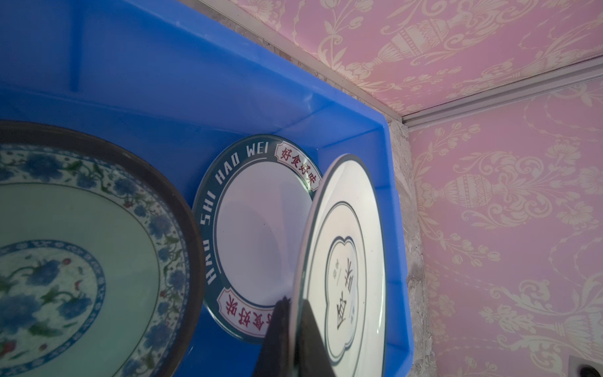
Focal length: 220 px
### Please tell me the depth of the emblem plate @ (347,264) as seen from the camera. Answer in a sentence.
The scene depth at the emblem plate @ (347,264) is 162 mm.

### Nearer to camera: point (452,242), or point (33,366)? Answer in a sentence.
Of point (452,242) and point (33,366), the shallower in depth is point (33,366).

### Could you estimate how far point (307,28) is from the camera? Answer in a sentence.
The z-distance from the camera to point (307,28) is 298 mm.

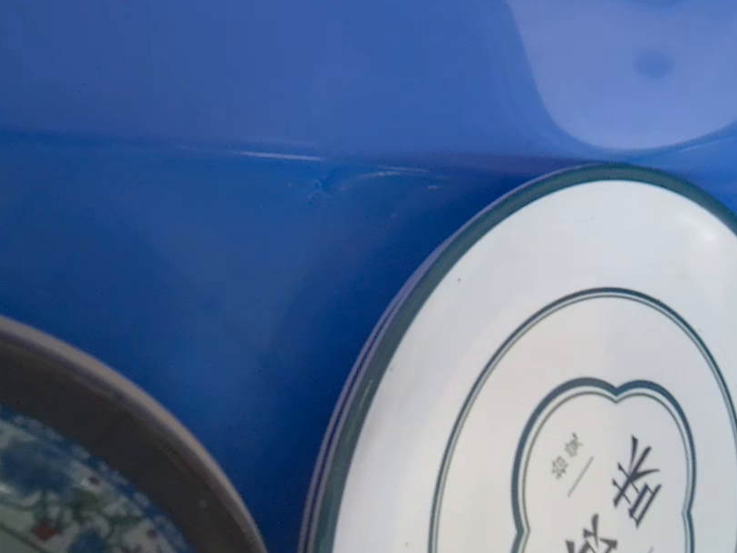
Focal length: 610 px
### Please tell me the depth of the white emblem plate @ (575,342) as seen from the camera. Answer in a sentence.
The scene depth at the white emblem plate @ (575,342) is 153 mm.

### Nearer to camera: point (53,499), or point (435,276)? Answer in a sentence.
Of point (53,499) and point (435,276), the shallower in depth is point (53,499).

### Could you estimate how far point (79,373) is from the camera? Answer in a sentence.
The z-distance from the camera to point (79,373) is 93 mm.

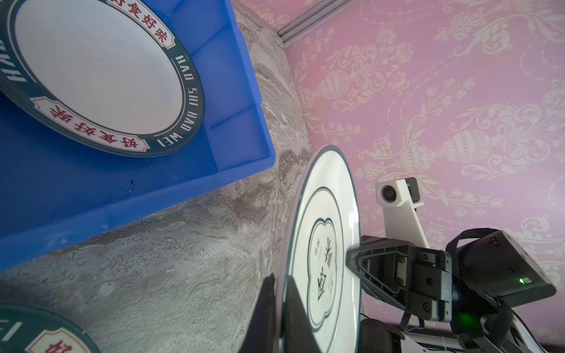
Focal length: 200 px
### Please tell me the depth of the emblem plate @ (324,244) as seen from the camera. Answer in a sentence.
The scene depth at the emblem plate @ (324,244) is 156 mm.

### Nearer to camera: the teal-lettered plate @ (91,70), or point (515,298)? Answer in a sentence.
Of the teal-lettered plate @ (91,70) and point (515,298), the shallower in depth is the teal-lettered plate @ (91,70).

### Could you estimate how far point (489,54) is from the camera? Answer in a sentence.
The z-distance from the camera to point (489,54) is 470 mm.

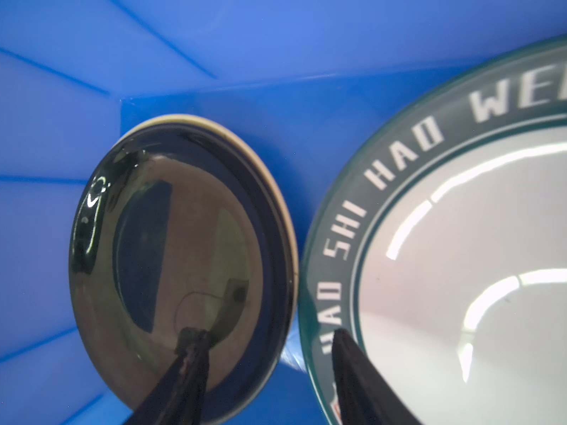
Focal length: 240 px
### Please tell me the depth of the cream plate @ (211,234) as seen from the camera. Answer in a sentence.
The scene depth at the cream plate @ (211,234) is 126 mm.

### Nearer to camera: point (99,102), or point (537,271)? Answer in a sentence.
Of point (99,102) and point (537,271), the shallower in depth is point (537,271).

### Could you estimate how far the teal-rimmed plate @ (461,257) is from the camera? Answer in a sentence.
The z-distance from the camera to the teal-rimmed plate @ (461,257) is 100 mm.

